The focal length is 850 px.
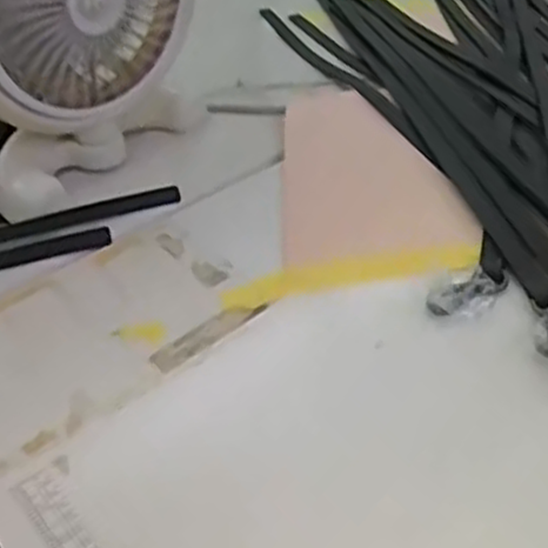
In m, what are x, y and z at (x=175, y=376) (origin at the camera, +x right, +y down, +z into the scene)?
(-0.058, 0.061, 0.514)

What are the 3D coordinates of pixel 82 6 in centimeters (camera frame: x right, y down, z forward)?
(-14.0, -19.7, 63.0)

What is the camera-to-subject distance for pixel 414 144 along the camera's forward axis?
67.5cm

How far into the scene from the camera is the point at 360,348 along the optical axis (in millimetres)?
503

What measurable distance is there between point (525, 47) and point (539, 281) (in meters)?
0.370

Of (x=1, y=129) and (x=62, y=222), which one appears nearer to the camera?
(x=62, y=222)

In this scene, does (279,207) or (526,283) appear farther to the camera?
(279,207)

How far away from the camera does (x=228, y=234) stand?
24.69 inches

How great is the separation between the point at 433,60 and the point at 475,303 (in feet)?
1.256

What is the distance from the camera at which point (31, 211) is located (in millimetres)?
671

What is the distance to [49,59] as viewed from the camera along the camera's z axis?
692mm

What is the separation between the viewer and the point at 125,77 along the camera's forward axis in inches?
29.08

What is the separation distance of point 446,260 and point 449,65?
32.7 centimetres

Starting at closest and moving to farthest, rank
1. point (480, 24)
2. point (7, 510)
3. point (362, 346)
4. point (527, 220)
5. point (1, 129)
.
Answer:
1. point (7, 510)
2. point (362, 346)
3. point (527, 220)
4. point (1, 129)
5. point (480, 24)

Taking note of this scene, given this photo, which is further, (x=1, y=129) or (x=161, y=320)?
(x=1, y=129)

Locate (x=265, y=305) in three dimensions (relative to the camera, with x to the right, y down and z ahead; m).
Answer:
(-0.005, 0.020, 0.548)

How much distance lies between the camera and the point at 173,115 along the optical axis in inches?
30.29

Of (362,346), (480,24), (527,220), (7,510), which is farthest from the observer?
(480,24)

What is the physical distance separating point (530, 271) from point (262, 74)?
0.436 metres

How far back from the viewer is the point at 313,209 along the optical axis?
62.7 centimetres

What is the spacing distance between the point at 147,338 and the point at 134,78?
293 mm

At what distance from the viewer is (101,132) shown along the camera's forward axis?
0.729 m

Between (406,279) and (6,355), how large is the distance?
0.844ft
